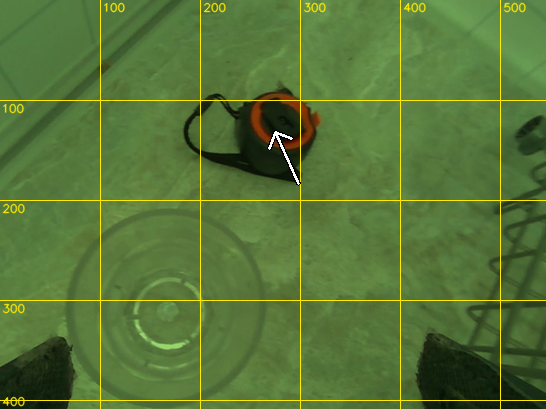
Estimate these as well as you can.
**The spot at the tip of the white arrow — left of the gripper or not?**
nope

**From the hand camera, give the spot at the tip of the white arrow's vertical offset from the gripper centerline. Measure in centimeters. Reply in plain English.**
Just 1.5 centimetres up.

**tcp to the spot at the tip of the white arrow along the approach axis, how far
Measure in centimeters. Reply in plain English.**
18.5 centimetres in the pointing direction.

